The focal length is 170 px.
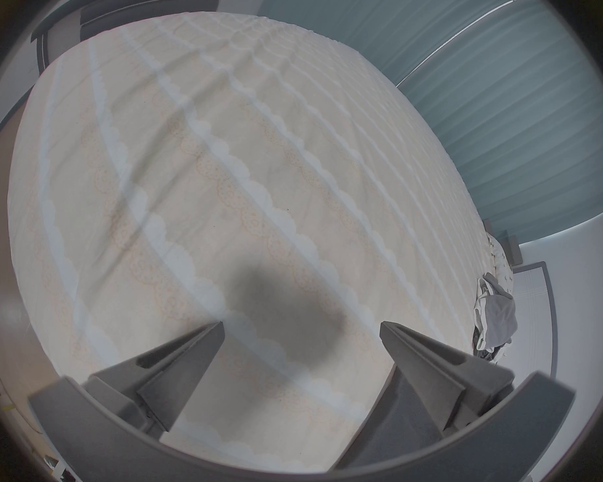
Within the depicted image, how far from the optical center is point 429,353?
0.05 m

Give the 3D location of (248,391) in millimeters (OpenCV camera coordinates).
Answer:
(-35, 101, 88)

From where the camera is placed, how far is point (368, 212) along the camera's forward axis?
18.8 cm

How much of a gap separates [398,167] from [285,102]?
0.726 feet

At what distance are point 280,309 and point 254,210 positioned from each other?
2.98 inches

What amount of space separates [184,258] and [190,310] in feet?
0.11

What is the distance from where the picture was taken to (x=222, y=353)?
8.9 cm

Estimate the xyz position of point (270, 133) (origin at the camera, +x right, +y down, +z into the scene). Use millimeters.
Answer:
(-31, -109, 154)

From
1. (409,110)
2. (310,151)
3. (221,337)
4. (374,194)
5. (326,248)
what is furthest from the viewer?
(409,110)

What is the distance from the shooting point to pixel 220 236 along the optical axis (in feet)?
0.36

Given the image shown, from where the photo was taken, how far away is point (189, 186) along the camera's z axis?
10.7 centimetres

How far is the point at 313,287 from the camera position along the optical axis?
132 millimetres

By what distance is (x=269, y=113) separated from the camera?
161 millimetres

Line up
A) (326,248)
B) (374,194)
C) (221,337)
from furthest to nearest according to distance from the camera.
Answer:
1. (374,194)
2. (326,248)
3. (221,337)

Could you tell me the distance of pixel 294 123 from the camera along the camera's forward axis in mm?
174

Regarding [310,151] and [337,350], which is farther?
[310,151]

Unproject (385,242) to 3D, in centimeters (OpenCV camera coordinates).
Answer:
(10.0, 0.2, 19.0)

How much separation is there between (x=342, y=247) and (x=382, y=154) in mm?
207

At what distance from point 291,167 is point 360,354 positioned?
188 mm

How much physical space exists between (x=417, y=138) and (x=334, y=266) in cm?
57.4

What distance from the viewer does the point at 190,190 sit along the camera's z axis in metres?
0.11

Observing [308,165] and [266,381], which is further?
[308,165]

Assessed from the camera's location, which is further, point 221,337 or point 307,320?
point 307,320
